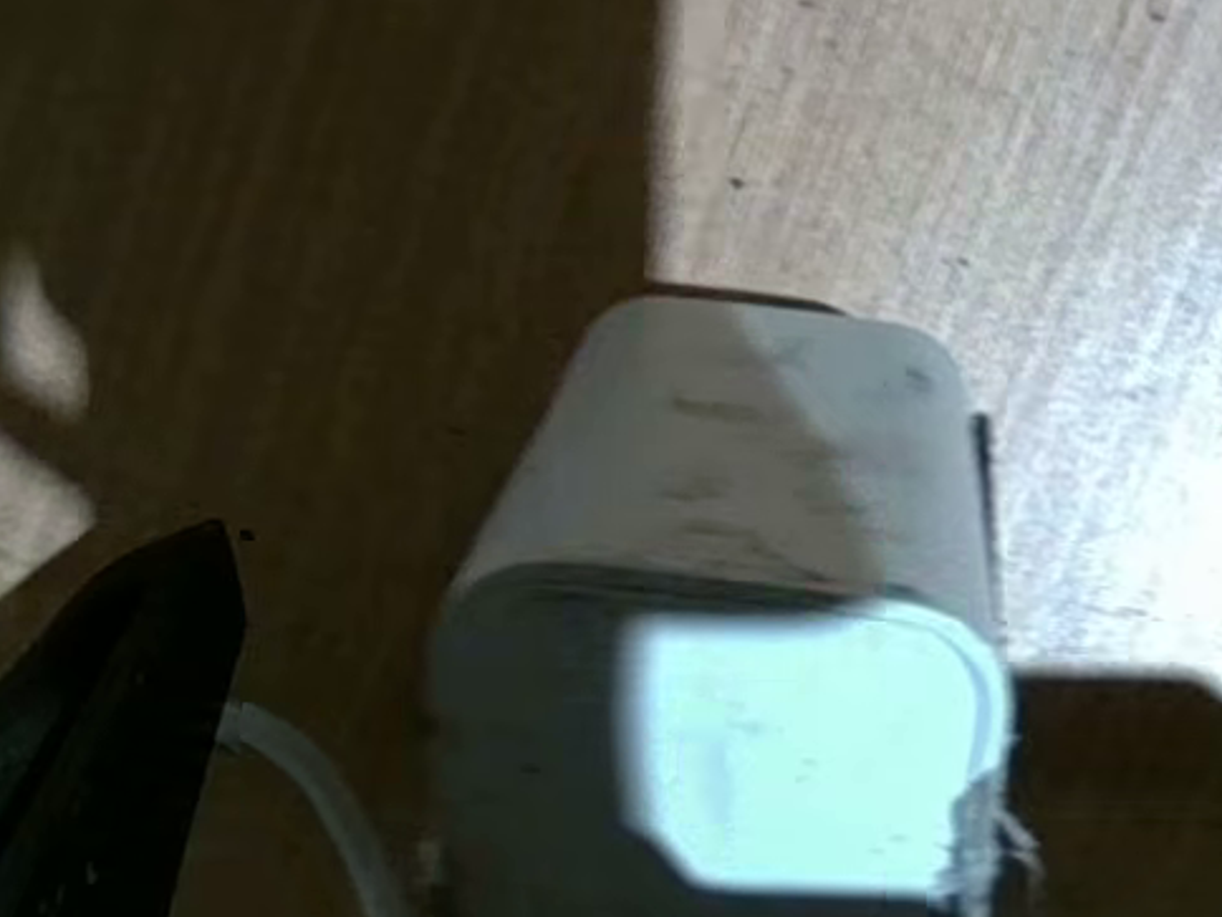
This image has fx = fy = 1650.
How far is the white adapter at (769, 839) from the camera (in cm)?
8.6
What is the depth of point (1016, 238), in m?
0.13
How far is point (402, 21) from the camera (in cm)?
12.7
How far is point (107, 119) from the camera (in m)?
0.13
